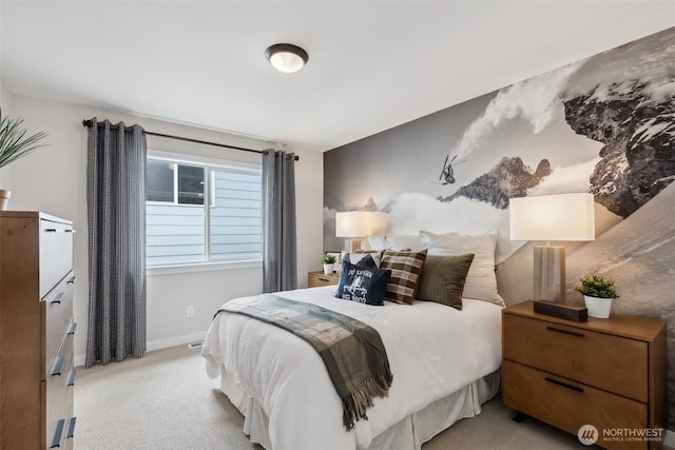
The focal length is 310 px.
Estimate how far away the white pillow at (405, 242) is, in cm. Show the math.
Opposite edges: (385, 248), (425, 247)
Real span ≈ 39.4 cm
Span in the image = √((425 − 385)² + (248 − 247)²) = 40 px
Depth = focal length × real span / span in the image = 310 × 39.4 / 40 = 305.4 cm
